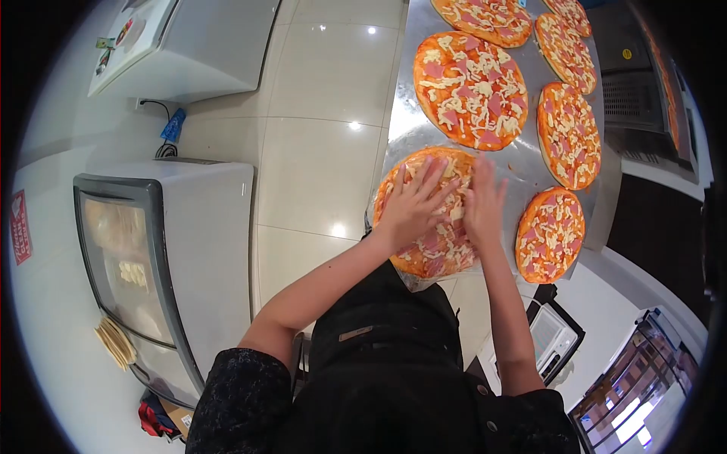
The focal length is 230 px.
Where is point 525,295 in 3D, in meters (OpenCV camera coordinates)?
(1.010, 0.349, 1.191)

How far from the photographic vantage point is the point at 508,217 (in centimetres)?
41.9

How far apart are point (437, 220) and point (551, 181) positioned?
0.313 meters

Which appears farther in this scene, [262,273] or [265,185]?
[262,273]

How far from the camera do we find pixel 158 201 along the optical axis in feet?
1.465

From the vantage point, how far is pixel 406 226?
1.218 ft

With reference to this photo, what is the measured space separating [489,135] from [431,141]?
116 mm

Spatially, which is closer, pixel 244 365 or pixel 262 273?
pixel 244 365

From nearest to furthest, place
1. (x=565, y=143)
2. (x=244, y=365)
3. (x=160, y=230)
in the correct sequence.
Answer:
(x=244, y=365) < (x=565, y=143) < (x=160, y=230)

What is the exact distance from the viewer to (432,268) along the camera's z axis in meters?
0.445

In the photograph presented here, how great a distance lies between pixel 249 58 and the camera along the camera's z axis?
83.9 cm

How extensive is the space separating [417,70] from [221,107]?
4.121ft

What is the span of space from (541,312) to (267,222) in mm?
1603

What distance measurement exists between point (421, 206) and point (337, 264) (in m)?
0.164

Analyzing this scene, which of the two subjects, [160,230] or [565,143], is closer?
[565,143]

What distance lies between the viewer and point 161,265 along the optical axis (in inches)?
19.99

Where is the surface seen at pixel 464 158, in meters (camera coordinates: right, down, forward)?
(0.178, -0.147, 0.373)

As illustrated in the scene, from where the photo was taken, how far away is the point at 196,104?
3.160 feet

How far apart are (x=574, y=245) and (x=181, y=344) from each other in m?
1.338

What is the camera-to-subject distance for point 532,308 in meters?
1.073

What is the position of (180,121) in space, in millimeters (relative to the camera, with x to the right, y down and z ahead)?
(-1205, -774, 995)

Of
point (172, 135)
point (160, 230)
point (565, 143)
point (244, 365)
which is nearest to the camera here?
point (244, 365)

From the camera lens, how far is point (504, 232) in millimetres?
425
